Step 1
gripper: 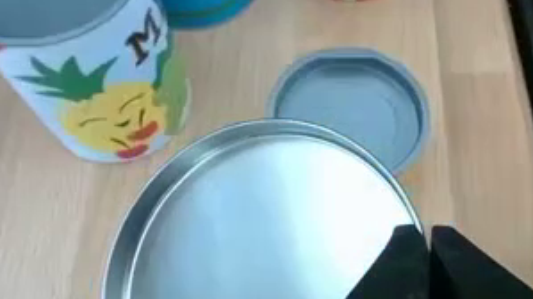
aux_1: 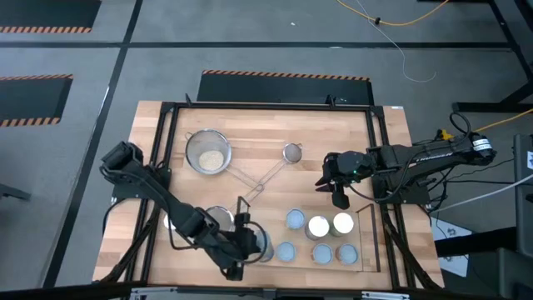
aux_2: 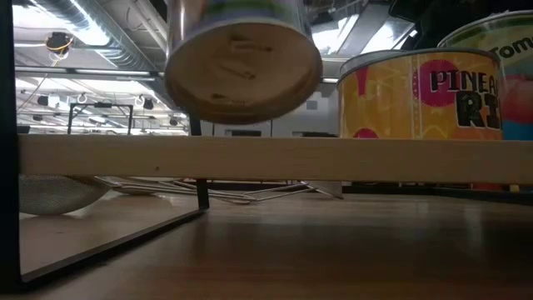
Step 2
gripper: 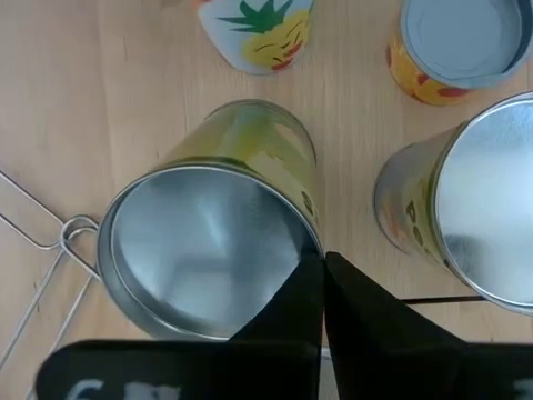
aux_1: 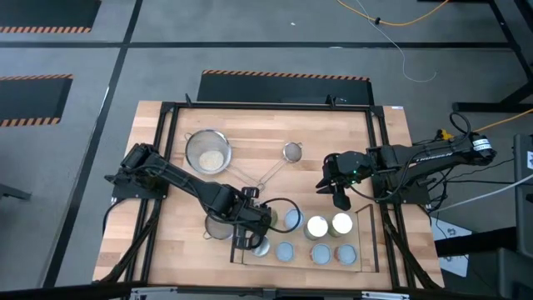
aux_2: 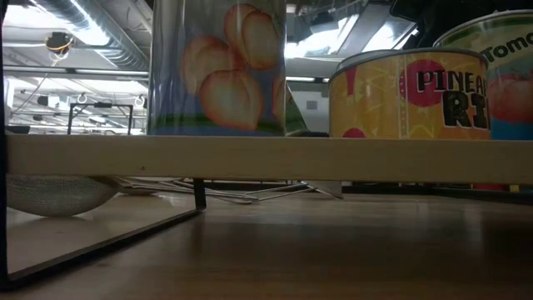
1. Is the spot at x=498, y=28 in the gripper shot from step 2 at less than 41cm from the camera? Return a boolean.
true
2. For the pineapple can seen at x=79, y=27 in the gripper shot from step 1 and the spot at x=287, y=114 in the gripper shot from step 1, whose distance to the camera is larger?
the spot at x=287, y=114 in the gripper shot from step 1
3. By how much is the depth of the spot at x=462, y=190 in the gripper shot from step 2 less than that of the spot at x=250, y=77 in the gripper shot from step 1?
17.5cm
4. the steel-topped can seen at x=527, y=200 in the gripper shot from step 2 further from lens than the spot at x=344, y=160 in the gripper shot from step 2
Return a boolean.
false
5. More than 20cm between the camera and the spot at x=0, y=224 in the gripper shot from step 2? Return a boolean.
true
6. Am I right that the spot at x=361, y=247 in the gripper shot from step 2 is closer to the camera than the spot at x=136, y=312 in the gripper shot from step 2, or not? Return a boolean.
false
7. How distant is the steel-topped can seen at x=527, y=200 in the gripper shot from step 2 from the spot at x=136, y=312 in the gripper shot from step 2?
around 13.1cm
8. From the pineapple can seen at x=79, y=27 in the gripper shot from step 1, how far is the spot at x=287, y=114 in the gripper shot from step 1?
around 8.2cm
